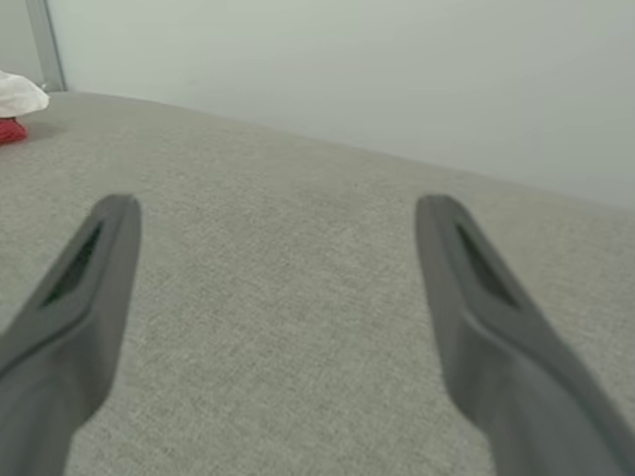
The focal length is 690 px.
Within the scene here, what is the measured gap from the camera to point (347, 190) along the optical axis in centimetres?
43.4

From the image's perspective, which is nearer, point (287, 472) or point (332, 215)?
point (287, 472)

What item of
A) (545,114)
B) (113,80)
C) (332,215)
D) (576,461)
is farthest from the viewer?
(113,80)

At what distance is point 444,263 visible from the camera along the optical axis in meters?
0.09

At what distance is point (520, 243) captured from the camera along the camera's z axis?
0.37 m

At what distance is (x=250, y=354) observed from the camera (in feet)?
0.97

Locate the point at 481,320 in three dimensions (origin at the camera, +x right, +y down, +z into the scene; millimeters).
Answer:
(19, 9, 82)

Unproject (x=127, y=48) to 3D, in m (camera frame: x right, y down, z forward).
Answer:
(-0.256, -0.257, 0.887)

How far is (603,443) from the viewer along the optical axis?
0.07 m

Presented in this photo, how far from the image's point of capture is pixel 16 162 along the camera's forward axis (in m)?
0.48

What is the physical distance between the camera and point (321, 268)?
1.154 ft

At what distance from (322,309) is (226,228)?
0.09 meters

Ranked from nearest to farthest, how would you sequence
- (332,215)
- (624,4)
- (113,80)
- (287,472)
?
(287,472) → (332,215) → (624,4) → (113,80)

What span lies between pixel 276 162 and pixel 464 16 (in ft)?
0.83

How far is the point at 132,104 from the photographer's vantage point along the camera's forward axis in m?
0.60

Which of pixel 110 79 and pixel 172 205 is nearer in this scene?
pixel 172 205

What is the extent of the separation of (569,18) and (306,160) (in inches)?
10.29

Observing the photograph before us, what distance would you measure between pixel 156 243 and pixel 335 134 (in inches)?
16.19

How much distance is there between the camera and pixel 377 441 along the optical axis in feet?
0.85

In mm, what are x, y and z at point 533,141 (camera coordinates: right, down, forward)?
(194, -89, 625)

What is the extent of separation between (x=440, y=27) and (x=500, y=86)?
78mm

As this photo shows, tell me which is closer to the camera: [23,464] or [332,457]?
[23,464]

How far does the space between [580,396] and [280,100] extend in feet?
2.39
